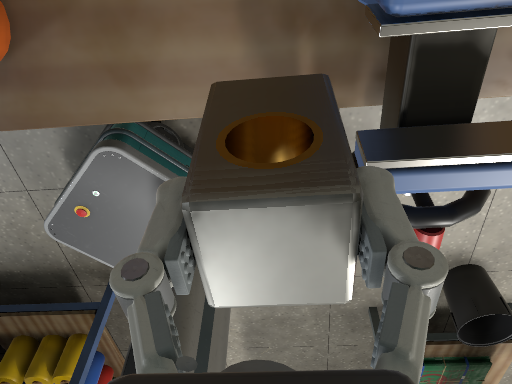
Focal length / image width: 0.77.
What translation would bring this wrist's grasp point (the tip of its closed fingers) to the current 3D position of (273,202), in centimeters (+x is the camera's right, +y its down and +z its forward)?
(-0.1, -0.3, -2.7)

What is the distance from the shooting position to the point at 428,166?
0.233 meters

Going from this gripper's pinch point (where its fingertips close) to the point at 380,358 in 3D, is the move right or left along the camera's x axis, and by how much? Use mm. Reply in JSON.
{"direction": "right", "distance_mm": 19}

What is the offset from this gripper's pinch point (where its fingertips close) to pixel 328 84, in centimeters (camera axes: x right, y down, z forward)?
(1.9, -4.2, 1.5)

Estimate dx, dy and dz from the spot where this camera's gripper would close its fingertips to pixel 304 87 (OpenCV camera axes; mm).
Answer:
(11, -40, 14)

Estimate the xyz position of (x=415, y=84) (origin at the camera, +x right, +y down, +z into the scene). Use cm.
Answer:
(10.2, -6.9, 25.4)

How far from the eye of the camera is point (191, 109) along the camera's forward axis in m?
0.367

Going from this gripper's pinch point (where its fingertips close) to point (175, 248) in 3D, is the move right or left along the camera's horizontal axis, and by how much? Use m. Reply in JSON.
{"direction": "left", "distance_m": 0.026}

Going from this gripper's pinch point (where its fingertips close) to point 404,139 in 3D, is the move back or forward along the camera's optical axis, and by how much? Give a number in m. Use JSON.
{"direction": "forward", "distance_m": 0.123}

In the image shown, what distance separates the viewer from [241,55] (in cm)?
33.4

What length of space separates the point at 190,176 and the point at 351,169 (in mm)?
40

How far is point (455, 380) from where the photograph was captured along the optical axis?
1.914 metres

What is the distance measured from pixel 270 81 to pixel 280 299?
2.93 inches

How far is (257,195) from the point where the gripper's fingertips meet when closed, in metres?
0.028

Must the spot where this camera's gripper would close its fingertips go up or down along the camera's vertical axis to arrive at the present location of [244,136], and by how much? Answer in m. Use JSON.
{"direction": "up", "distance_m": 0.022}

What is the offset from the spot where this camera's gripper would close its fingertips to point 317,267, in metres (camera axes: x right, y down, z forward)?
(0.011, 0.015, -0.014)

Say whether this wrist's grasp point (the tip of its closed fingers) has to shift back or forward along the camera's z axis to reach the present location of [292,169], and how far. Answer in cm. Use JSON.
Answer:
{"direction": "back", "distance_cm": 2.1}

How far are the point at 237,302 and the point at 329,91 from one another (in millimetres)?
73

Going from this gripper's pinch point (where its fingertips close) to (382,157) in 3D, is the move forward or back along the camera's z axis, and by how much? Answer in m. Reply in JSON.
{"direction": "forward", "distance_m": 0.111}

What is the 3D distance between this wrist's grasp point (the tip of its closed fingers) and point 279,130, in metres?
0.024
